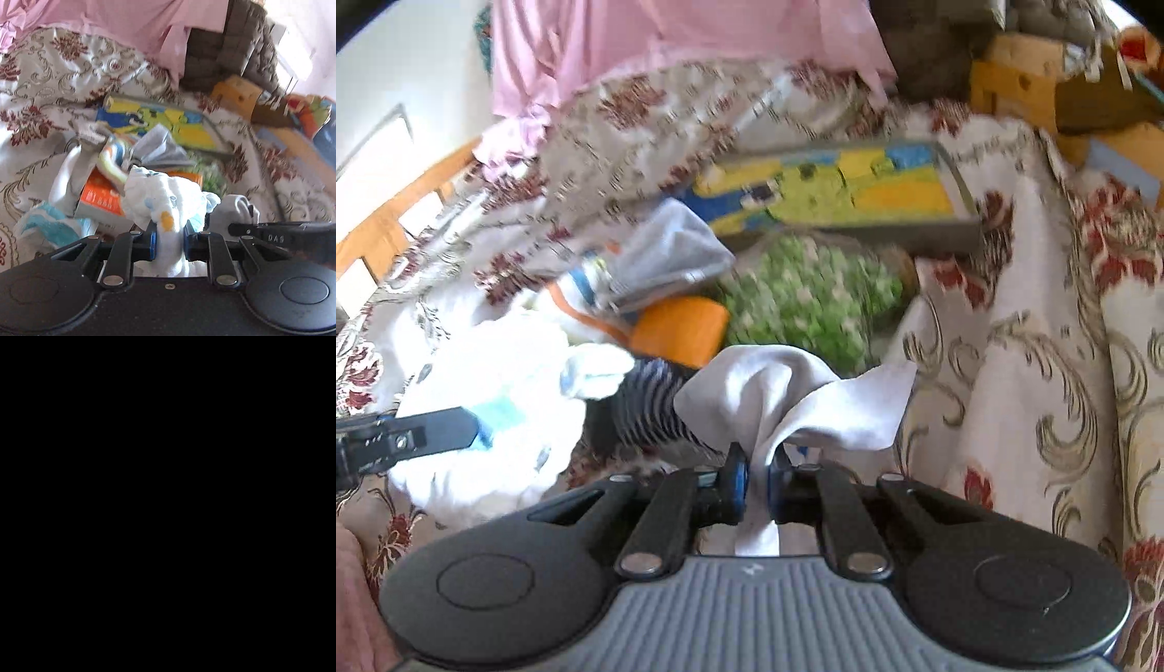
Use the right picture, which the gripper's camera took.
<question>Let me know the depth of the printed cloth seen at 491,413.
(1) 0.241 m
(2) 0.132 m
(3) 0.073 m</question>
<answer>2</answer>
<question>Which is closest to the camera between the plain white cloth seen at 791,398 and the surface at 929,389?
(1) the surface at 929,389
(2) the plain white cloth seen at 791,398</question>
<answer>2</answer>
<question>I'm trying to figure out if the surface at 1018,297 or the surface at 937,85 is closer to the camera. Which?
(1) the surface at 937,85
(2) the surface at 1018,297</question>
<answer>2</answer>
